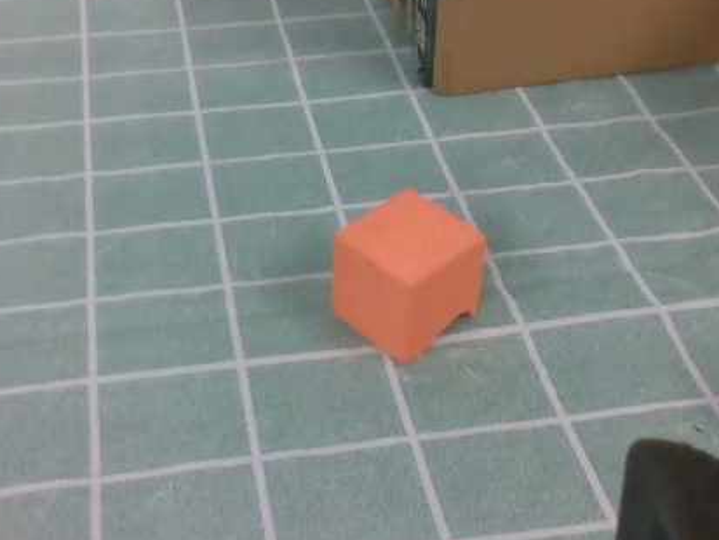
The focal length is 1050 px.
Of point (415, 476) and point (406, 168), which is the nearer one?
point (415, 476)

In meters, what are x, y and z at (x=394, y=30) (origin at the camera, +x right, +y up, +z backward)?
(0.017, 0.118, -0.527)

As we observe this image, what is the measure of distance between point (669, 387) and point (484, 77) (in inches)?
7.27

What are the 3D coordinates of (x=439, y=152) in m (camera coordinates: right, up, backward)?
(0.033, 0.049, -0.445)

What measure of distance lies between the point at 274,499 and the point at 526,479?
0.244ft

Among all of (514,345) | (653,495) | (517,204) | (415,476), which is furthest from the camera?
(517,204)

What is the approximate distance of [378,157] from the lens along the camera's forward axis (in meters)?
0.441

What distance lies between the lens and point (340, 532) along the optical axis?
11.68 inches

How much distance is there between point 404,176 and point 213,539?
189mm

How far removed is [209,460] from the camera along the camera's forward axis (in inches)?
12.41

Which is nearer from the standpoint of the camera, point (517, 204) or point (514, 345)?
point (514, 345)

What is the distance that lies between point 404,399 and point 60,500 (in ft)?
0.361

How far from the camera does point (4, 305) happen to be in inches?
14.45

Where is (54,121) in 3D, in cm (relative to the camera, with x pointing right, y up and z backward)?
(-13.3, 6.5, -46.0)

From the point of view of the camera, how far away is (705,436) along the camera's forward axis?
1.075 feet

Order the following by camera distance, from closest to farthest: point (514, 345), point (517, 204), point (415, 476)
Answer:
point (415, 476) → point (514, 345) → point (517, 204)

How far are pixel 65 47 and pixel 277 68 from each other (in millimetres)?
106

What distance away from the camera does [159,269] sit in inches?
15.11

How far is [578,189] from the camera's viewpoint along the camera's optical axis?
0.426 meters

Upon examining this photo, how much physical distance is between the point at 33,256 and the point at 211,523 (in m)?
0.143

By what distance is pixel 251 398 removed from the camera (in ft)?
1.100

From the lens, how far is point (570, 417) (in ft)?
1.091

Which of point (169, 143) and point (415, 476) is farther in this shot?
point (169, 143)
